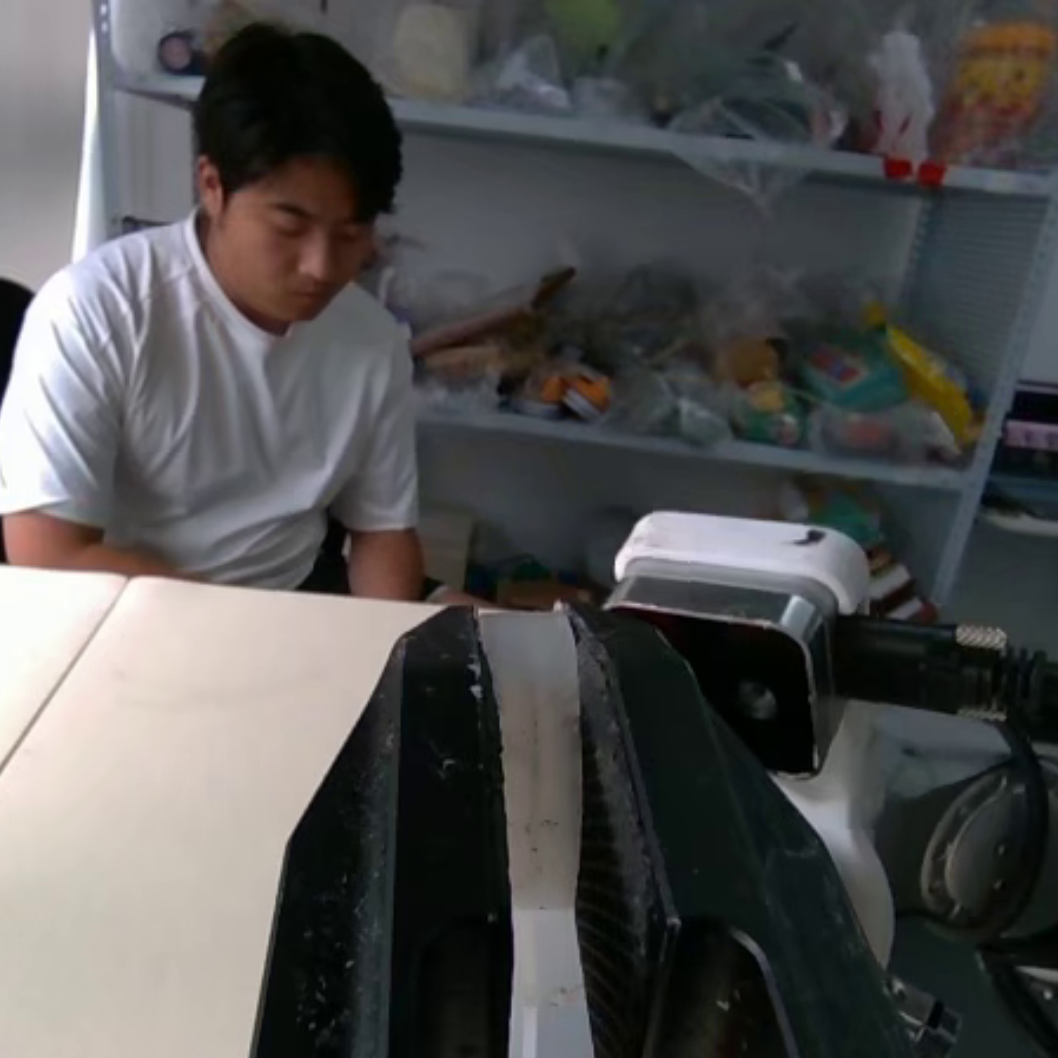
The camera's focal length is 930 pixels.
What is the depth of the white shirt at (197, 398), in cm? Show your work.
Actual size ≈ 46.4 cm
Edges: (18, 341), (415, 468)
Size in the image = √((415 − 18)² + (468 − 341)²) = 417 px
Depth = focal length × actual size ÷ size in the image = 930 × 46.4 ÷ 417 = 103.5 cm
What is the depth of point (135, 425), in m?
0.955
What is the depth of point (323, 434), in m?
1.063
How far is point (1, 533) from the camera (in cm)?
108.2
